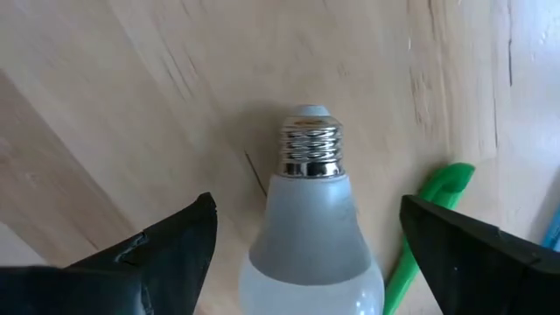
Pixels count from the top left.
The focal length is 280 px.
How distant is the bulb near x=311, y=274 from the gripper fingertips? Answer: The distance from the fingertips to the bulb near x=311, y=274 is 26 mm.
